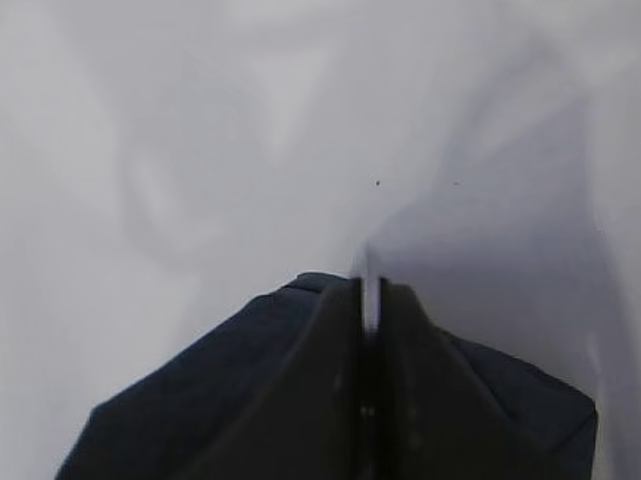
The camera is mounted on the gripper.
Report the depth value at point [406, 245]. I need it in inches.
12.5 in
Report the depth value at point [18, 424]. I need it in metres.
0.410 m
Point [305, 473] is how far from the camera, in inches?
2.8 in
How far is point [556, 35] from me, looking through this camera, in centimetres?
29.3 cm
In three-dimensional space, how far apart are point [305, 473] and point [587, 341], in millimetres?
235 mm
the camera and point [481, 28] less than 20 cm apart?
no
